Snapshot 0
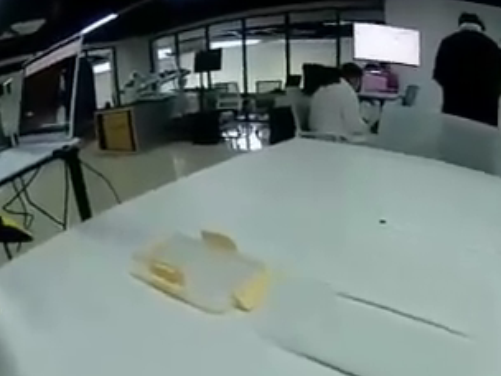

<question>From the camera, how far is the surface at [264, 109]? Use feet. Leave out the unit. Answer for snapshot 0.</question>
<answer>17.6</answer>
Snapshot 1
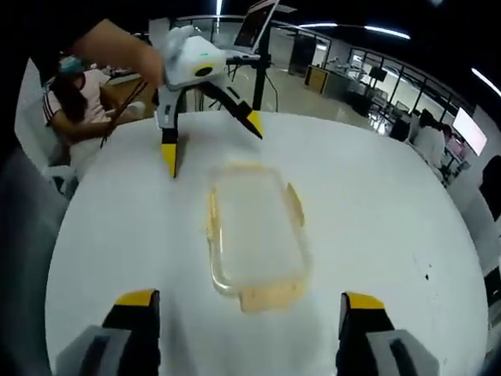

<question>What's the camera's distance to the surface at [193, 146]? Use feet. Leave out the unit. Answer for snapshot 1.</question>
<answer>1.0</answer>
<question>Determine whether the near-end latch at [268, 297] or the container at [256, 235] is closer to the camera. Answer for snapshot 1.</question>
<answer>near-end latch</answer>
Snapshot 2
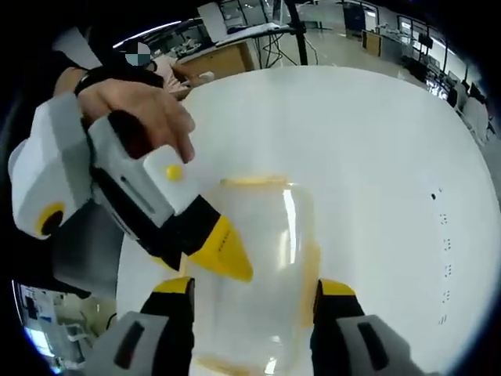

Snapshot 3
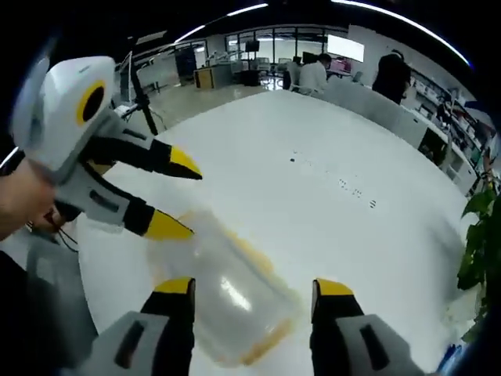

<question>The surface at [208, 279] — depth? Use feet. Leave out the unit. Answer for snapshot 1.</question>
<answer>0.5</answer>
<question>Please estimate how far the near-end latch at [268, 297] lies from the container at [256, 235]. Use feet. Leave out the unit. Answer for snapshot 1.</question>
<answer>0.2</answer>
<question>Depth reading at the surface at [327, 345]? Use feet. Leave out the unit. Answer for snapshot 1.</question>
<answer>0.4</answer>
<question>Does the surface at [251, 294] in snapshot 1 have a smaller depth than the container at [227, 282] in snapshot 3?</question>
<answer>yes</answer>
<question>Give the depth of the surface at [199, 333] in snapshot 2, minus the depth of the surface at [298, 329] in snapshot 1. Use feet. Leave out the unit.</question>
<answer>0.1</answer>
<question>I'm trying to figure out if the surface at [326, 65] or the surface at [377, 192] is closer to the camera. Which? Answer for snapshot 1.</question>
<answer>surface at [377, 192]</answer>
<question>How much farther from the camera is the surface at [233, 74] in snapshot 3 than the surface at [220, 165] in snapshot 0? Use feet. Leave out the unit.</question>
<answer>9.3</answer>
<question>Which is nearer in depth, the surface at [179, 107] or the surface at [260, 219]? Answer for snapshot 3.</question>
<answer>surface at [260, 219]</answer>
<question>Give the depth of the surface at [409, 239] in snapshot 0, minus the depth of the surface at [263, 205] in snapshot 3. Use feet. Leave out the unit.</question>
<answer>0.7</answer>
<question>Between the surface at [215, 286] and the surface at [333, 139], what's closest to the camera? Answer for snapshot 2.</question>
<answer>surface at [215, 286]</answer>
